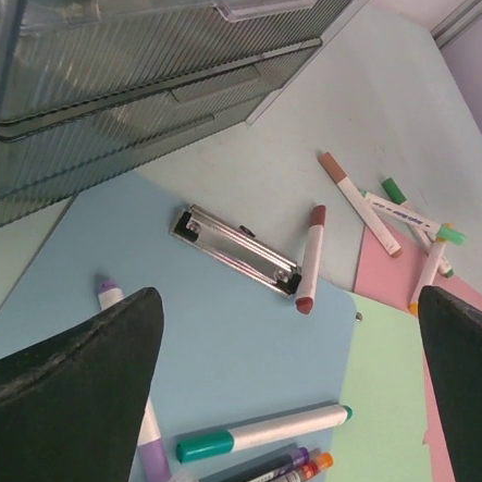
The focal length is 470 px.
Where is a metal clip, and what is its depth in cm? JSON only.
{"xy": [199, 229], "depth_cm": 32.1}
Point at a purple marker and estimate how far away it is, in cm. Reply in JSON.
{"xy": [150, 447], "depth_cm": 24.3}
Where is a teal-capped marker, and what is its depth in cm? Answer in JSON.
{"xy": [227, 441], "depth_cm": 26.5}
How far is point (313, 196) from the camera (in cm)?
42.7
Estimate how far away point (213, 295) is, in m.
0.312
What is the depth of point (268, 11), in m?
0.210
